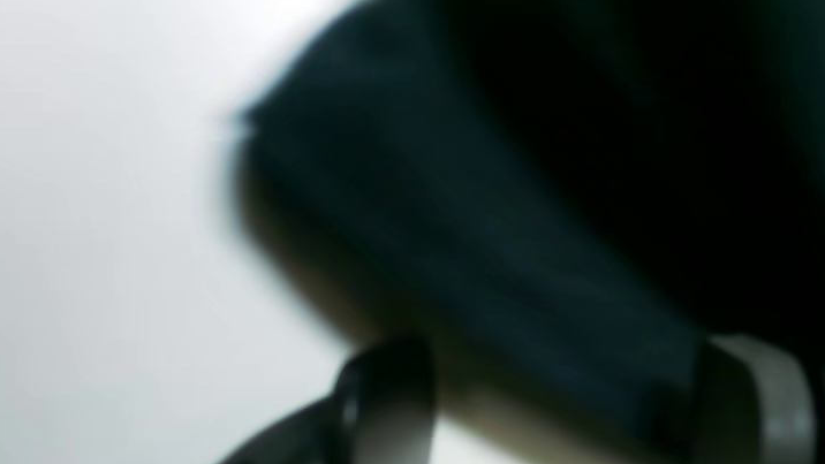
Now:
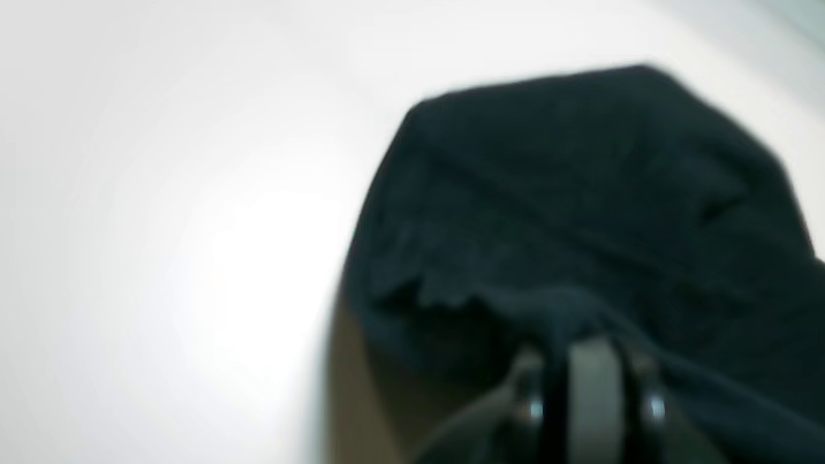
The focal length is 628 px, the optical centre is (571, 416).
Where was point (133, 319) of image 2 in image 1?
out of view
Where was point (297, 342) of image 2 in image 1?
out of view
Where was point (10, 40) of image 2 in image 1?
out of view
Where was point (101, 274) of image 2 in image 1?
out of view
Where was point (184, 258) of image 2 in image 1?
out of view
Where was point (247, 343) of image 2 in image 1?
out of view
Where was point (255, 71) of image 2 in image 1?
out of view
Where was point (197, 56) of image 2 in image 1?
out of view
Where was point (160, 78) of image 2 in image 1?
out of view
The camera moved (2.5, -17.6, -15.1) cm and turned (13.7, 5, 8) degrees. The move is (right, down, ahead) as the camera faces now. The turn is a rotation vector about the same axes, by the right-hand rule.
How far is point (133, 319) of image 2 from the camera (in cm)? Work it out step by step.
Match in image 1: out of view, so can't triangulate
Depth by eye ≈ 23.5 cm
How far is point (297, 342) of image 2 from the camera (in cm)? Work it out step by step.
Match in image 1: out of view, so can't triangulate
Depth by eye ≈ 26.4 cm
